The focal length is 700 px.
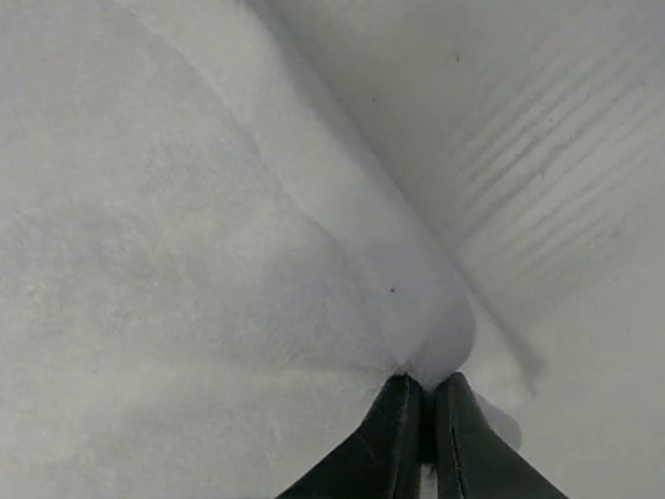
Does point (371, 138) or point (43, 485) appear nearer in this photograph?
point (371, 138)

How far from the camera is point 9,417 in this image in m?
0.218

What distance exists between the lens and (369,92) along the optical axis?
0.647ft

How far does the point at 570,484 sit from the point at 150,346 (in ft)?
0.490

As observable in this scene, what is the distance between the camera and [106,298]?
202 mm

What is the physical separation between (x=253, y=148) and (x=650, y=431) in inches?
6.35

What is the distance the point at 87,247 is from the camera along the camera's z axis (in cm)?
19.9

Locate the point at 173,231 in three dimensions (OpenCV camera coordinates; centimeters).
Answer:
(-4.2, -0.4, 19.4)

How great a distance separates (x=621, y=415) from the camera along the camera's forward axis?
223 millimetres

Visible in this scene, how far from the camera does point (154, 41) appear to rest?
18.4cm

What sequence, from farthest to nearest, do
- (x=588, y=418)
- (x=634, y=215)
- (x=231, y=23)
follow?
(x=588, y=418), (x=634, y=215), (x=231, y=23)

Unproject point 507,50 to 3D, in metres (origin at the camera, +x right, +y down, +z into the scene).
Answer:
(0.048, -0.055, 0.190)

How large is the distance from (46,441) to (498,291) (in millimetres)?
145

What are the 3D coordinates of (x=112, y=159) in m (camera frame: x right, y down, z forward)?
(-0.056, -0.023, 0.192)

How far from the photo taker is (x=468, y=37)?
0.190 m

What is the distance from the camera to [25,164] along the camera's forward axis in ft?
0.645

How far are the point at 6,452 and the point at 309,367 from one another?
100 mm

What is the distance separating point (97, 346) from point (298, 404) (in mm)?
59

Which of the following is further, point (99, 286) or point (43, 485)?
point (43, 485)

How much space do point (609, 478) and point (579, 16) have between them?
0.155 metres

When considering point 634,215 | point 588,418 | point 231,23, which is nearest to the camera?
point 231,23

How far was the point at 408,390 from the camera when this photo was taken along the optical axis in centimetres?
12.7

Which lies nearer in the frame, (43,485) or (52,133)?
(52,133)
